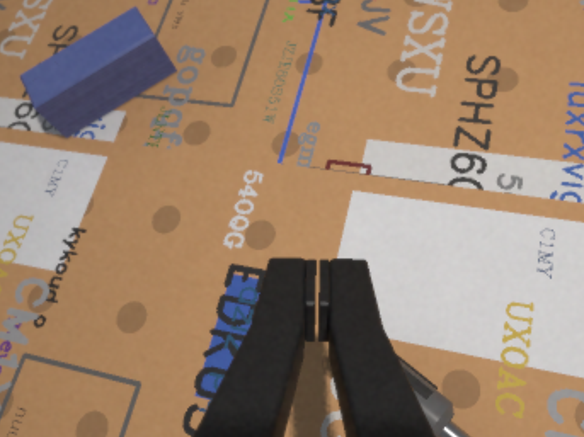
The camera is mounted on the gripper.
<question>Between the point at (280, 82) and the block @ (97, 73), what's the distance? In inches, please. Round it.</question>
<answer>about 4in</answer>
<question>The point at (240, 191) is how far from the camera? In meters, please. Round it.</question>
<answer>about 0.28m</answer>
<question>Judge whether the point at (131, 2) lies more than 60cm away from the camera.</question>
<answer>no</answer>
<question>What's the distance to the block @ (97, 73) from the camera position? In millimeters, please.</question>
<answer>about 290mm</answer>
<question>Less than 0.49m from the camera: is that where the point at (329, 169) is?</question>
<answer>yes</answer>
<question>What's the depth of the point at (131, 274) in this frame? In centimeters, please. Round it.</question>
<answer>about 28cm</answer>
